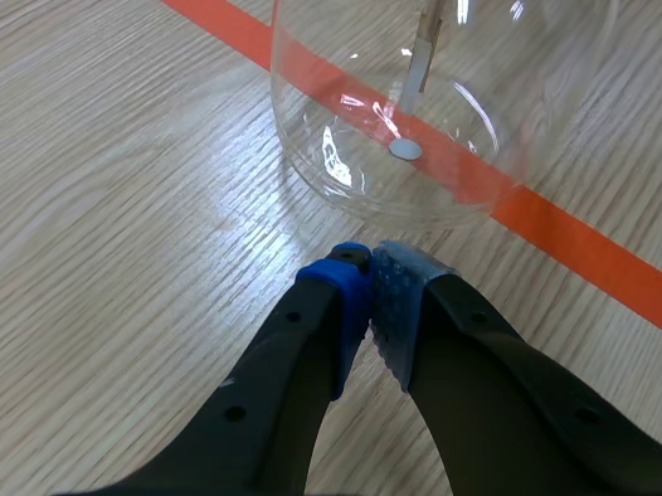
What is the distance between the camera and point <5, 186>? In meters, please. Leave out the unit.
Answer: 0.172
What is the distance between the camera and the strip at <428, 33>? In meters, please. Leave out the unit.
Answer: 0.144
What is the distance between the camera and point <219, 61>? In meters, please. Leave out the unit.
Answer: 0.203
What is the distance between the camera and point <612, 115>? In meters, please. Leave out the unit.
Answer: 0.200
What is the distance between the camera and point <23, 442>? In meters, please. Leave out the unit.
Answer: 0.137
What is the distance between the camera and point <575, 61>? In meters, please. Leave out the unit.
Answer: 0.213
